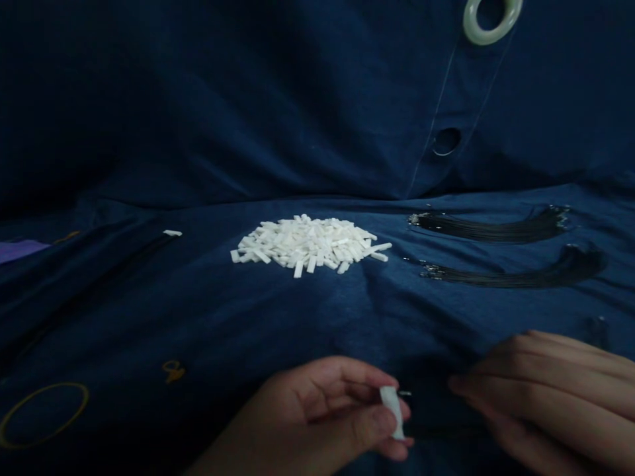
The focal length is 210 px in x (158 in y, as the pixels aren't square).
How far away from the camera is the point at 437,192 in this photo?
434 mm

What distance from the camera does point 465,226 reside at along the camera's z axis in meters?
0.347

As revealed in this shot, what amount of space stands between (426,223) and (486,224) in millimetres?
110

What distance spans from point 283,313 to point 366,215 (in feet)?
0.883

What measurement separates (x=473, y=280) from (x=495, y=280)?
2.7cm

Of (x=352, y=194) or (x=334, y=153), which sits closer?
(x=334, y=153)

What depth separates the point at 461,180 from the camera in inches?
15.25

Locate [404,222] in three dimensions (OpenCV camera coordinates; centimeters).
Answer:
(16.1, -3.9, 37.3)

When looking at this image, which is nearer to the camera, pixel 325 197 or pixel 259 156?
pixel 259 156

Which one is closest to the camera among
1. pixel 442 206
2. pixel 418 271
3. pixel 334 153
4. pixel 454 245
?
pixel 418 271

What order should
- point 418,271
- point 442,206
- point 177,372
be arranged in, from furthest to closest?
1. point 442,206
2. point 418,271
3. point 177,372

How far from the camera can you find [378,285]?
249 millimetres

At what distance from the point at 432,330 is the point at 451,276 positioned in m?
0.098

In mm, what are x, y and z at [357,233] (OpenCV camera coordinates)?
(64, -10, 329)

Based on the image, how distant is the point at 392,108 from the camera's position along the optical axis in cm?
29.7

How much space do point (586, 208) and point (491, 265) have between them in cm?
31.8

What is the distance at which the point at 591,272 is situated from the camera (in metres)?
0.236

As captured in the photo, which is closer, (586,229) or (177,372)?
(177,372)

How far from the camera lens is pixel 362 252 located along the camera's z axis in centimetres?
29.5

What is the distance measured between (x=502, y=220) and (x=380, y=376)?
1.348 ft

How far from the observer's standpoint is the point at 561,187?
0.411 metres

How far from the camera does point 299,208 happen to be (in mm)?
417

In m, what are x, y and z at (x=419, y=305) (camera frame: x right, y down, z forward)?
(0.112, 0.099, 0.218)
